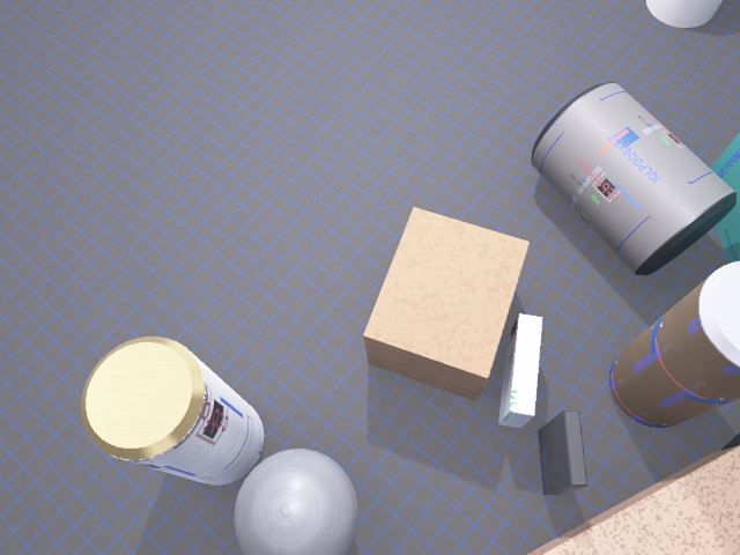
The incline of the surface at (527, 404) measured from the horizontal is 1 degree.
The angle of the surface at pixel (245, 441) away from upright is 0 degrees.
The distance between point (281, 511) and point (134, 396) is 4 inches.
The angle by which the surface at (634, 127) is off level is 4 degrees.
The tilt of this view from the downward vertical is 23 degrees.
